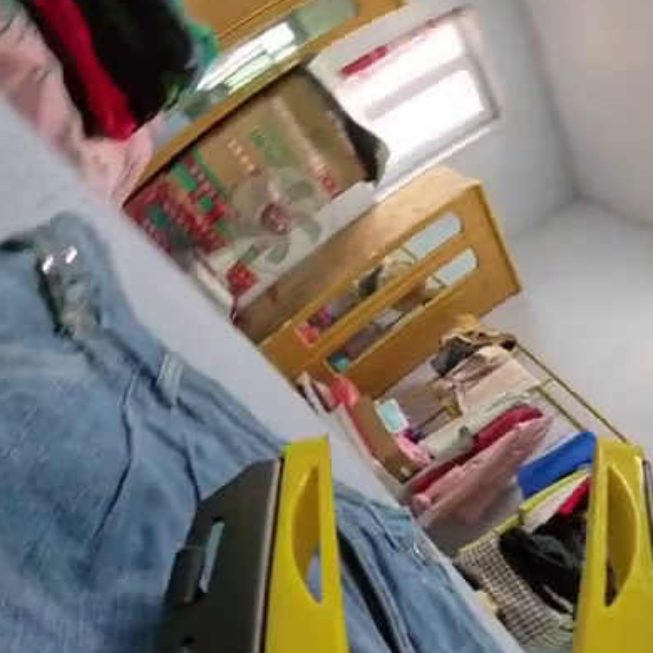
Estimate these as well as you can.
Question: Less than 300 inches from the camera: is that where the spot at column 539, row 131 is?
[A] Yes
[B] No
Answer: A

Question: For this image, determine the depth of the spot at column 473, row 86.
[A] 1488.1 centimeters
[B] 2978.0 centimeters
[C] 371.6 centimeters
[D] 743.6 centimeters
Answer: C

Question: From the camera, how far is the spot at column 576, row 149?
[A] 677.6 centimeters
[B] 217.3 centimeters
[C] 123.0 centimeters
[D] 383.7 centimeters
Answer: D

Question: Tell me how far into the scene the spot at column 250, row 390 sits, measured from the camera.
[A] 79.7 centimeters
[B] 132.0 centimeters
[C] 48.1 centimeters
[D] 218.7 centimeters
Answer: C

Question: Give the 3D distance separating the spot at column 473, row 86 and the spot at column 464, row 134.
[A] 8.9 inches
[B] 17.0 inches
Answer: B

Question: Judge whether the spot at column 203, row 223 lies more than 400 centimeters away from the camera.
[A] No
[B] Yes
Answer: A

